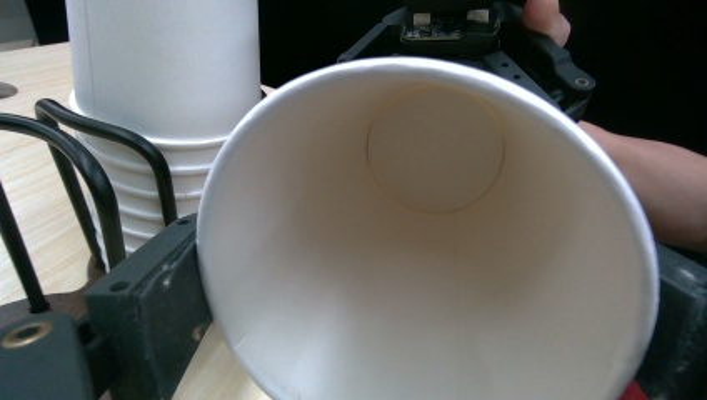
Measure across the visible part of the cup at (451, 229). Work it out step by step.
Actual size ≈ 8.1 cm
Edges: (199, 229), (649, 229)
Size in the image = 649 - 199 = 450 px
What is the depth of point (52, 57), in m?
0.472
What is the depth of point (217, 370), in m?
0.206
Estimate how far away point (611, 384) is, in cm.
6.3
